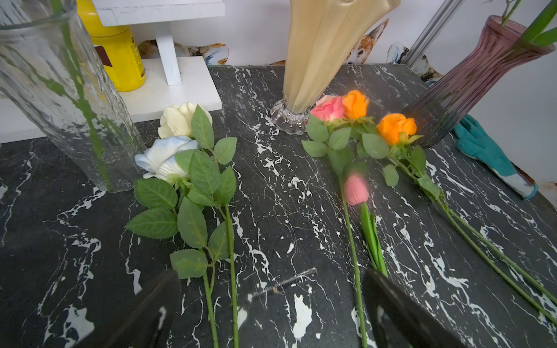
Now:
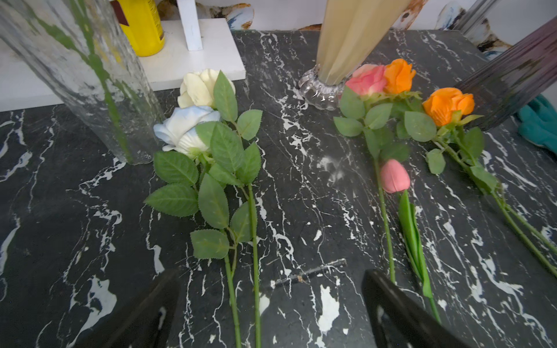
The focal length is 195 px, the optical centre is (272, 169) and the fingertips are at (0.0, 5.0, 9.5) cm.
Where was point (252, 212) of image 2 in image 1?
[229, 230]
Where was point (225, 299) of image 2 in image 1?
[204, 316]
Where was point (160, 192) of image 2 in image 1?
[140, 216]
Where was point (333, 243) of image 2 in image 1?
[304, 254]
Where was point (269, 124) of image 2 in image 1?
[244, 149]
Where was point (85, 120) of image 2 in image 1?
[69, 154]
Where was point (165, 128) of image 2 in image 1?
[146, 157]
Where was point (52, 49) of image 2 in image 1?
[47, 97]
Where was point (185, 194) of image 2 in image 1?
[165, 218]
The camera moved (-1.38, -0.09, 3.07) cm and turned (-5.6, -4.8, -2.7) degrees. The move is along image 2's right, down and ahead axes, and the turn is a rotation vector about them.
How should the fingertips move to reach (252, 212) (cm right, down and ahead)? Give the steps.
Match in image 1: (229, 230)
Lens distortion: small
With the camera's turn undone = (229, 230) rotated by (5.6, 4.8, 2.7) degrees = (244, 207)
Disparity in x = 244 - 252 = -8 px, too small to triangulate
Depth by eye ≈ 24.5 cm
Right of the camera ≈ -2.5 cm
Down from the camera ≈ 5.0 cm
From the fingertips = (right, down, depth) - fingertips = (-2.5, 5.0, 24.5) - (0.0, 5.0, 9.5) = (-2.5, 0.0, 15.0) cm
Between the fingers? no
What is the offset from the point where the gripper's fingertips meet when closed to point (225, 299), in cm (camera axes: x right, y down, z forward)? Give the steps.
Match in image 1: (204, 316)
Lens distortion: small
With the camera's turn undone = (204, 316) rotated by (5.6, 4.8, 2.7) degrees = (220, 282)
Disparity in y = 282 - 299 = -17 px
Pixels from centre = 282 - 169 = 113 px
Depth = (focal length × move down - pixels from centre × move ahead) / disparity = (195 × (-0.09) - 113 × 3.07) / (-17) = (-17.55 - 346.91) / (-17) = -364.46 / (-17) = 21.4 cm
Right of the camera ≈ -5.2 cm
Down from the camera ≈ 13.3 cm
From the fingertips = (right, down, depth) - fingertips = (-5.2, 13.3, 21.4) - (0.0, 5.0, 9.5) = (-5.2, 8.3, 11.9) cm
Between the fingers? no
